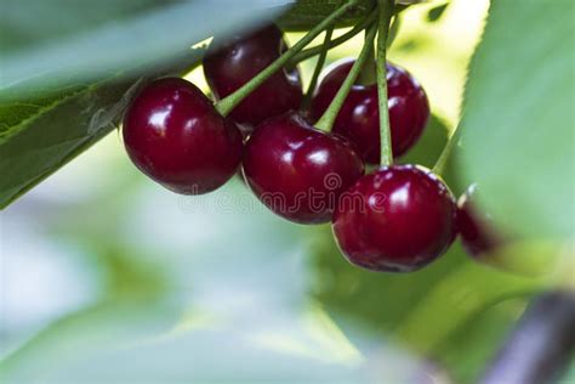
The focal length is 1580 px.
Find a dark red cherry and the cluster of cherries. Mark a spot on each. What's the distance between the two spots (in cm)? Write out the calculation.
Dark red cherry: pixel (396, 219), depth ≈ 25.1 cm
Cluster of cherries: pixel (305, 153), depth ≈ 26.1 cm
Gap across the image ≈ 1.8 cm
Depth gap = 26.1 - 25.1 = 1.0 cm
Distance = √(gap across the image² + depth gap²) = √(1.8² + 1.0²) = 2.1 cm
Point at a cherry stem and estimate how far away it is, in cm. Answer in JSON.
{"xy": [347, 84], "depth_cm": 26.1}
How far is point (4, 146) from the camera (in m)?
0.25
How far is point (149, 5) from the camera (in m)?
0.23
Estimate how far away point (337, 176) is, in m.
0.26
